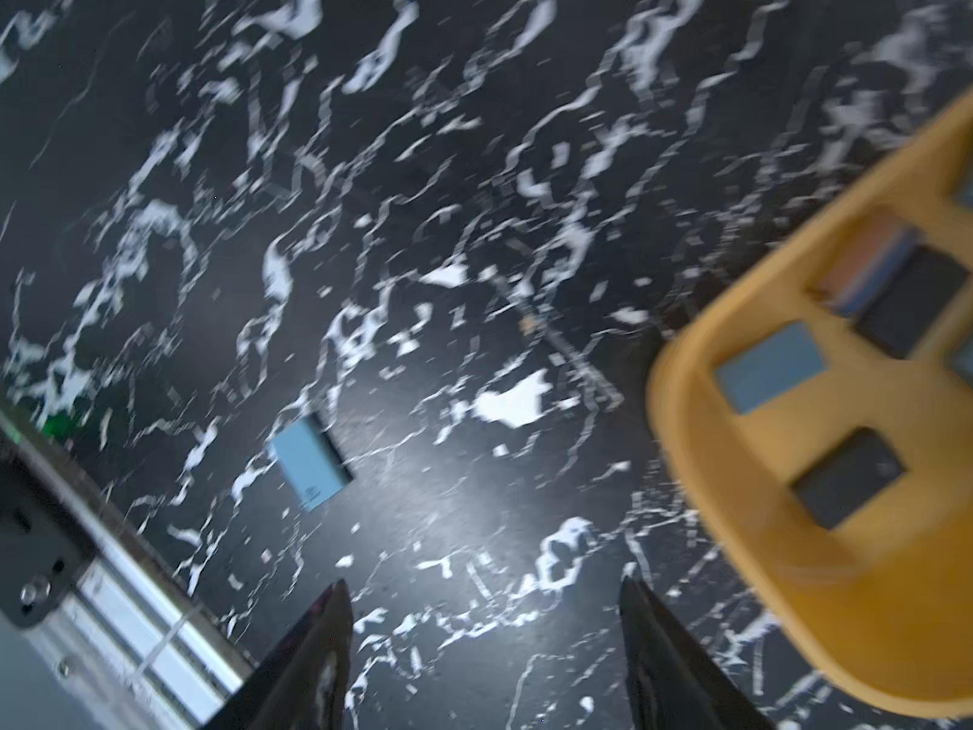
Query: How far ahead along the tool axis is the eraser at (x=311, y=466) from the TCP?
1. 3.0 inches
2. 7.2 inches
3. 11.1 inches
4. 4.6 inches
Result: 4. 4.6 inches
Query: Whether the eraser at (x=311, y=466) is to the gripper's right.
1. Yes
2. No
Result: 2. No
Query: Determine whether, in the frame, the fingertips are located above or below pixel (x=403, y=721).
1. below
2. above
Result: 2. above
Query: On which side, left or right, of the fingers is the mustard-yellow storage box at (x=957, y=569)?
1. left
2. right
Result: 2. right
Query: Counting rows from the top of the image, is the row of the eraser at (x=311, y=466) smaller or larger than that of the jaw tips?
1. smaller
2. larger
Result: 1. smaller
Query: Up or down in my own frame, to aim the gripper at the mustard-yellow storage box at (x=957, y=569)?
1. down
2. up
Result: 1. down
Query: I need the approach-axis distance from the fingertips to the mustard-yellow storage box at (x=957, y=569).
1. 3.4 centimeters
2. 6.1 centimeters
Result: 2. 6.1 centimeters
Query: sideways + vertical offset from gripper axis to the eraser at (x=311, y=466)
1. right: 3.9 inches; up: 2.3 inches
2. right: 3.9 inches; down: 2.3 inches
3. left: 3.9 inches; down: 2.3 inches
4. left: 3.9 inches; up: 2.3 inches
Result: 3. left: 3.9 inches; down: 2.3 inches
